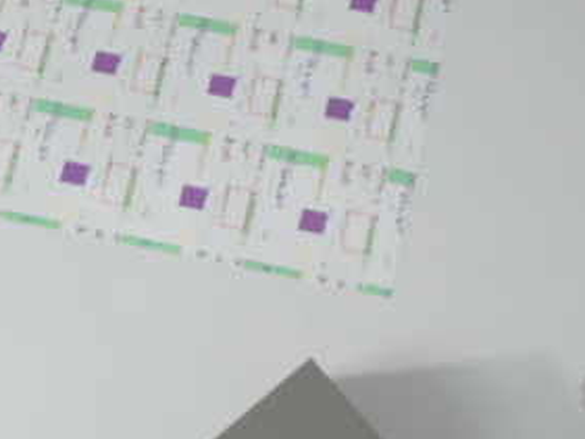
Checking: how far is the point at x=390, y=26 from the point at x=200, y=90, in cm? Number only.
11.4
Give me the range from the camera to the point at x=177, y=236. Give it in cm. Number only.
56.0
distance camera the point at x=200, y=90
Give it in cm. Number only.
58.6
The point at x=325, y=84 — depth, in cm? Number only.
58.4
